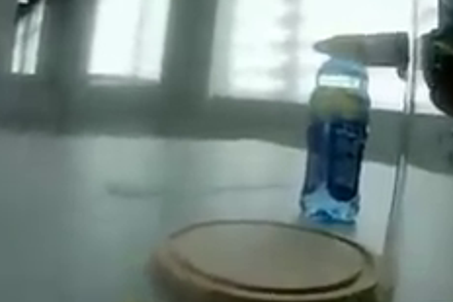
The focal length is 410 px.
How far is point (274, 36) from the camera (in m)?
2.056
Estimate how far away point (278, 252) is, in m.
0.313
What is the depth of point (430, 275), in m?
0.331
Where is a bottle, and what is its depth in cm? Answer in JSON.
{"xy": [338, 129], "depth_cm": 45.3}
